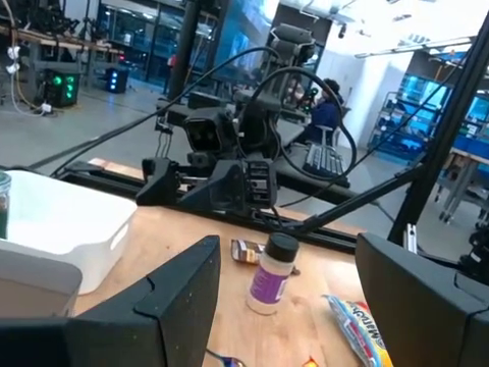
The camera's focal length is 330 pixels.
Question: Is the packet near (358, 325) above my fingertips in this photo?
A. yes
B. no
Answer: B

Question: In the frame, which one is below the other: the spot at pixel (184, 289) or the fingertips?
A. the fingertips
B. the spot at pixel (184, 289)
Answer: B

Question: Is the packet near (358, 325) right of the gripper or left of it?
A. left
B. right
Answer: B

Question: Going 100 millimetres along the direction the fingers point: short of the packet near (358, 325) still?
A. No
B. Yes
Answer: B

